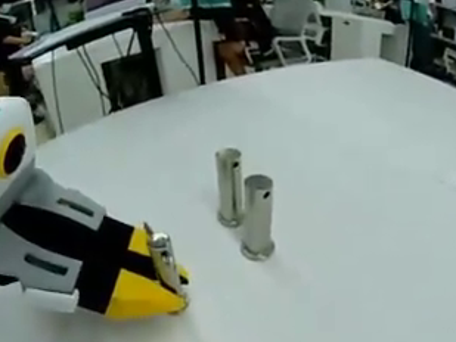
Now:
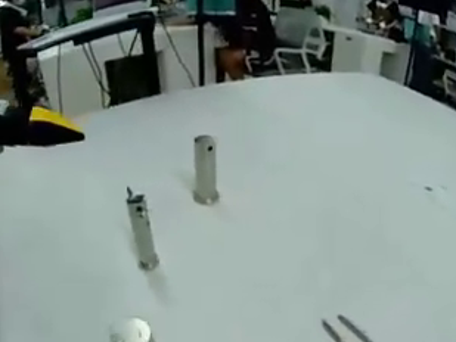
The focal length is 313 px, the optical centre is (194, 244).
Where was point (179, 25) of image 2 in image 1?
[175, 21]
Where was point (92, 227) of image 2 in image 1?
hidden
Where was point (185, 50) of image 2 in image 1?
[183, 46]
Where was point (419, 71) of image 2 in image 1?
[419, 51]
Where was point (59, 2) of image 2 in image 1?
[49, 6]
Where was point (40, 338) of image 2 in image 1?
out of view
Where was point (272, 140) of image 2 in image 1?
[294, 142]
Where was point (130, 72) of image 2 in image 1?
[129, 73]
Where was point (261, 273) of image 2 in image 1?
[306, 309]
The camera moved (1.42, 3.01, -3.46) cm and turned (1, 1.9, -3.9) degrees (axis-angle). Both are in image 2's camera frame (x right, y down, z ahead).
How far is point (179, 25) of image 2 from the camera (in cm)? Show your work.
Match in image 1: (175, 21)
Lens distortion: too large to triangulate
Estimated depth ~ 167.1 cm
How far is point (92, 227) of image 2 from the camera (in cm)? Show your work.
Match in image 1: hidden, so can't triangulate
Estimated depth ~ 28.3 cm
